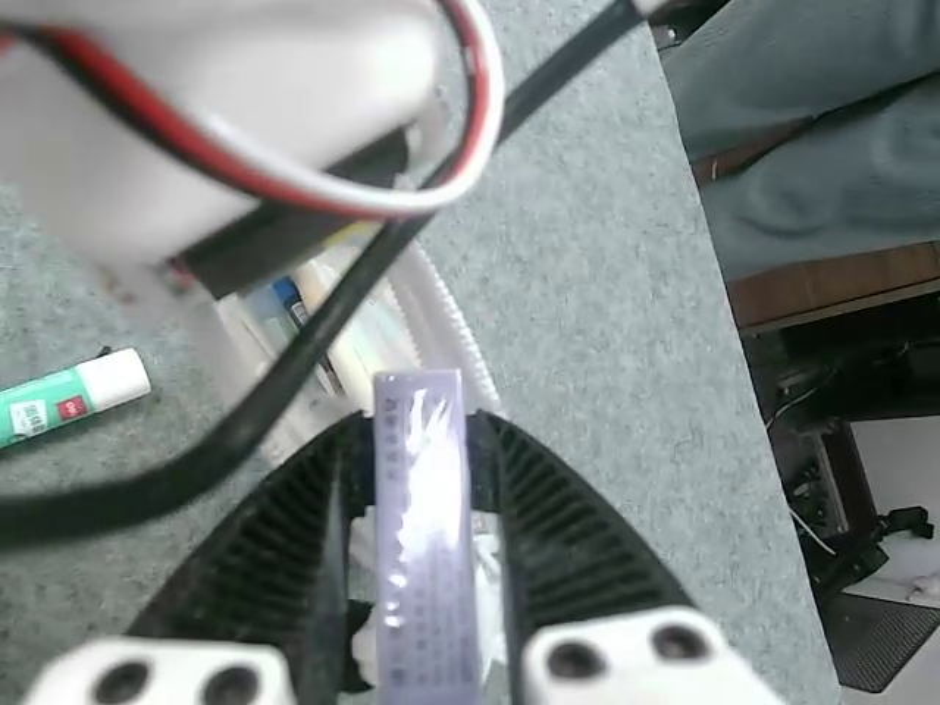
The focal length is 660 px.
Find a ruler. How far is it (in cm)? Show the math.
Position in the image: (423, 558)
Opposite edges: (376, 537), (472, 536)
Apparent size = √((472 − 376)² + (537 − 536)²) = 96 px
Physical size ≈ 1.8 cm
Depth = focal length × physical size / apparent size = 660 × 1.8 / 96 = 12.4 cm
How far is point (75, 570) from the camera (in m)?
0.242
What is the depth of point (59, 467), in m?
0.245
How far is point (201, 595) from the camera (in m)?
0.087
